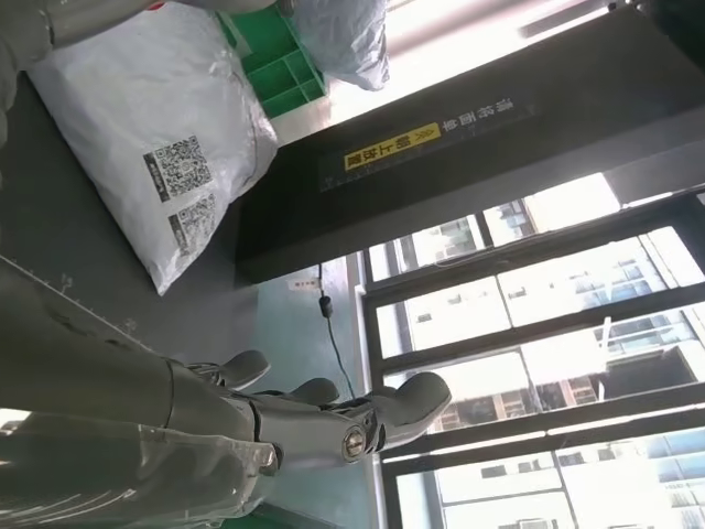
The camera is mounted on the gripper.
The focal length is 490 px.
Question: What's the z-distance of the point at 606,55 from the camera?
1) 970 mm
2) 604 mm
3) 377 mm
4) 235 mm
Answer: 3

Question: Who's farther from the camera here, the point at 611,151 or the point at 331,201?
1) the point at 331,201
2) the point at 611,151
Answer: 1

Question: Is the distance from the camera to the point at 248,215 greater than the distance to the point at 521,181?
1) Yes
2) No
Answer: 1

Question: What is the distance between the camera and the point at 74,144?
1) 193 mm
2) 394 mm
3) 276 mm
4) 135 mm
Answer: 3

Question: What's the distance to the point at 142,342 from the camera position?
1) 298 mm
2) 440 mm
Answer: 1

